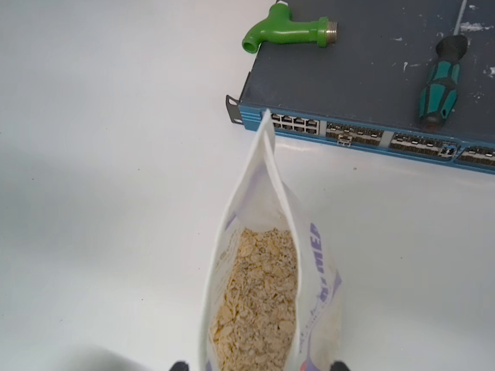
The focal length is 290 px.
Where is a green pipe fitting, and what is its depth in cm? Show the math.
Pixel: (277, 29)
Edges: (250, 28), (334, 21)
Apparent span = sqrt((334 - 250)^2 + (28 - 21)^2) = 84 px
True span ≈ 9.3 cm
Distance = focal length * true span / apparent span = 290 * 9.3 / 84 = 32.1 cm
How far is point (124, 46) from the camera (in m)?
0.46
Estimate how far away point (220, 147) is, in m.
0.36
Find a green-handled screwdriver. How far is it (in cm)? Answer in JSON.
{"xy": [439, 95], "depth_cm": 25.5}
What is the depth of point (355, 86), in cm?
30.7
